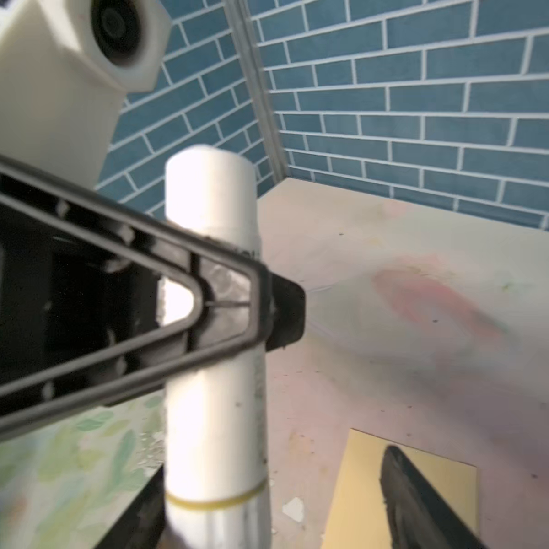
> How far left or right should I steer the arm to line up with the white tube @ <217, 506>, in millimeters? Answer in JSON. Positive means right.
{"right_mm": -13}
